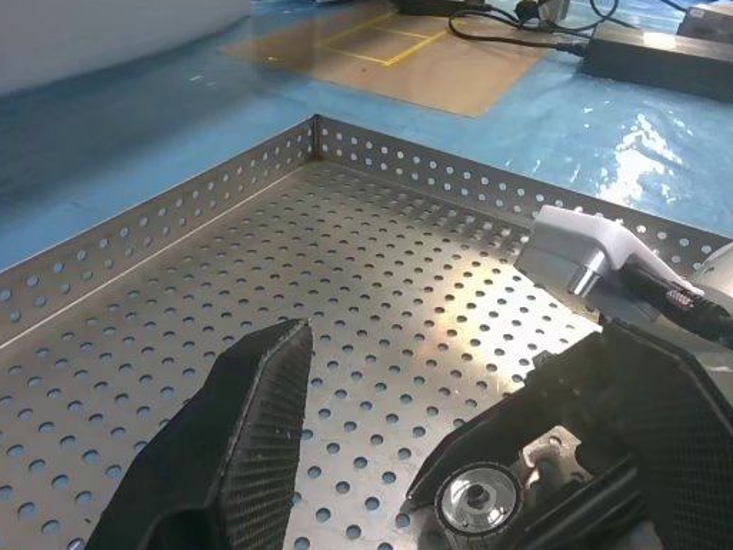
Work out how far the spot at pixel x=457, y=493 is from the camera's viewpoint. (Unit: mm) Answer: 214
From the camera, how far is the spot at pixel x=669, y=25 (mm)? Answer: 917
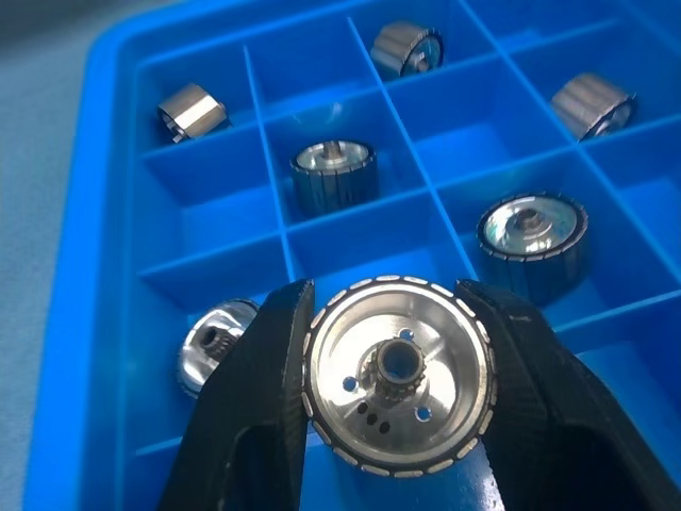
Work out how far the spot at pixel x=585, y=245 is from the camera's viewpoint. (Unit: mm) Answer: 135
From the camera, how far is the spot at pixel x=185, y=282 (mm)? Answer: 151
